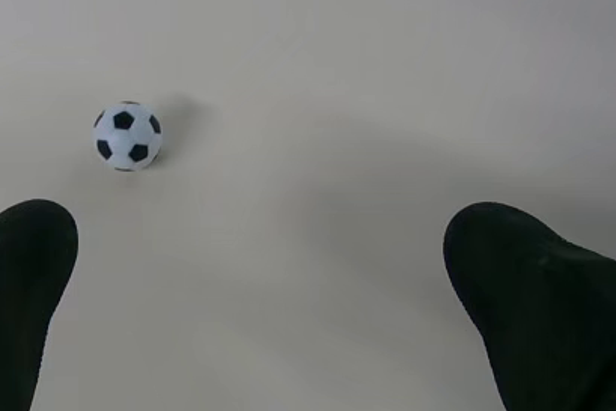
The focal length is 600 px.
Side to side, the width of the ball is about 2.3 cm.
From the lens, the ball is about 19.8 cm away.
